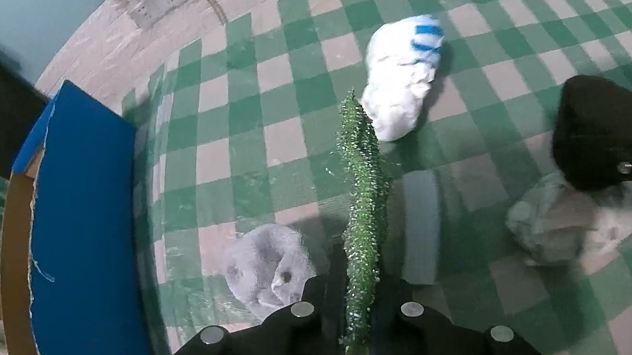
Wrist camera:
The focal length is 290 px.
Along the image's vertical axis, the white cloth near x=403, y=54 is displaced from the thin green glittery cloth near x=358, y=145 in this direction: up.
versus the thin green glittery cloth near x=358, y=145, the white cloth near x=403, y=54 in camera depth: farther
